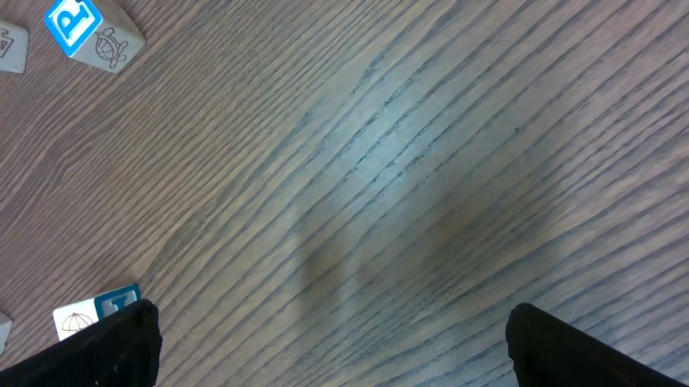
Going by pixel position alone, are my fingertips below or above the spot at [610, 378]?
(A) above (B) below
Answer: (A)
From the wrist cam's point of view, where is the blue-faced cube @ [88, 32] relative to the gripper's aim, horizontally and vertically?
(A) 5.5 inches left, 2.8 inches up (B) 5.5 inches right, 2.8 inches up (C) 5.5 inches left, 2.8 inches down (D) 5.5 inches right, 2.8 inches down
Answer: (A)
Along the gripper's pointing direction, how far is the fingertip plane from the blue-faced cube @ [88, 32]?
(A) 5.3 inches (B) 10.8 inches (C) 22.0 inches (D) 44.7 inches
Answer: (A)
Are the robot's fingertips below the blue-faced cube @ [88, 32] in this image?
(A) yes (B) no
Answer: (A)
